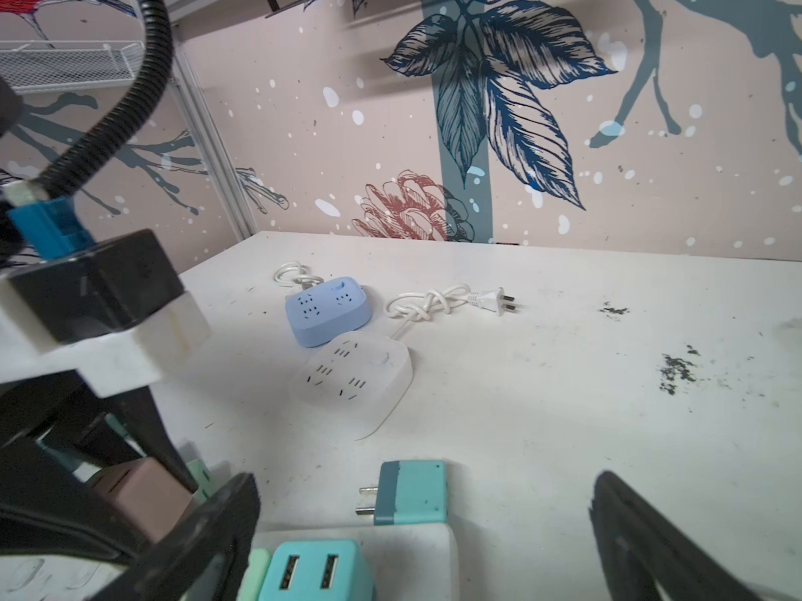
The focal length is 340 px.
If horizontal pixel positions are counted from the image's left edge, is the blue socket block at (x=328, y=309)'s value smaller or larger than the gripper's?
smaller
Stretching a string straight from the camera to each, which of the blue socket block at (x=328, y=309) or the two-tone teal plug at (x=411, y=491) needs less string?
the two-tone teal plug
